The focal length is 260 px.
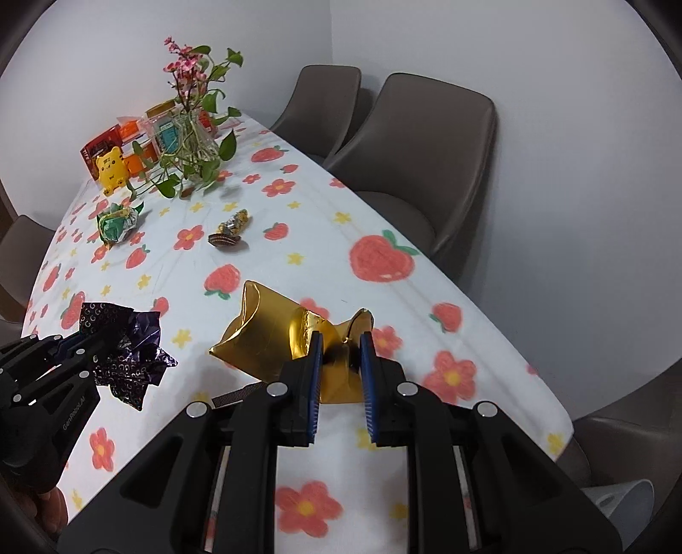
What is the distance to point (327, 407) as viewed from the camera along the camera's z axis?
0.657 feet

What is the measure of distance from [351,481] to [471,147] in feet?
2.41

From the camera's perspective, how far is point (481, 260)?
0.84 meters

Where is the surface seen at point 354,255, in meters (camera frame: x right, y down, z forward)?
(0.016, -0.022, 0.308)

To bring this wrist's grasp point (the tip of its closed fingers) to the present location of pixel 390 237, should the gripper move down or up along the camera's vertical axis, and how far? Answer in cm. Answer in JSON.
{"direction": "up", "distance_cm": 8.4}

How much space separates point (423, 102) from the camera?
2.032 feet

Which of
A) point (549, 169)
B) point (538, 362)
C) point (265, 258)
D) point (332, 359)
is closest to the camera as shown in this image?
point (332, 359)

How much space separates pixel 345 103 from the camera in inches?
32.06

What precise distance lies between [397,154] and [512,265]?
0.52 m

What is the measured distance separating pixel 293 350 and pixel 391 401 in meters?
0.07

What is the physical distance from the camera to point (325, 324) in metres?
0.13

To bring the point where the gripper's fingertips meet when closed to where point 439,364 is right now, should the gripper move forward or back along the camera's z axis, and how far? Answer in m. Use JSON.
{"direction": "forward", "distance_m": 0.089}

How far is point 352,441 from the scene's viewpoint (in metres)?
0.18

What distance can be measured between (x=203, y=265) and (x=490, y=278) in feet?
2.92

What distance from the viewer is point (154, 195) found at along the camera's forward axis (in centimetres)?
45.6

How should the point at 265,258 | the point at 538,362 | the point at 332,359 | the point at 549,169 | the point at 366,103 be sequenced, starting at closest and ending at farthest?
the point at 332,359 → the point at 265,258 → the point at 549,169 → the point at 538,362 → the point at 366,103

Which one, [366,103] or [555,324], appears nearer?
[555,324]

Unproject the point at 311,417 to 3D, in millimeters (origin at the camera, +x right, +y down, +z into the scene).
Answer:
(-8, 41, 67)

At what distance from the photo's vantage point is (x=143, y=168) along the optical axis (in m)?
0.55

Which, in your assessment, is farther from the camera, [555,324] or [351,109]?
[351,109]

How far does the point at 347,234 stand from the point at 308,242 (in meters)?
0.05

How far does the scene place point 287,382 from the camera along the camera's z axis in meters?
0.08

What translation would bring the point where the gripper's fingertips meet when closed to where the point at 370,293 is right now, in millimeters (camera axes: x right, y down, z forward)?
(30, -17, 144)

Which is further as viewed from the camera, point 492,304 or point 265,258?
point 492,304

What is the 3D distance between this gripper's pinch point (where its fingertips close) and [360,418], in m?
0.10

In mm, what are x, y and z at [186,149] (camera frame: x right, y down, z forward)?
(-305, -249, 414)

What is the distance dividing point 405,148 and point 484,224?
357mm
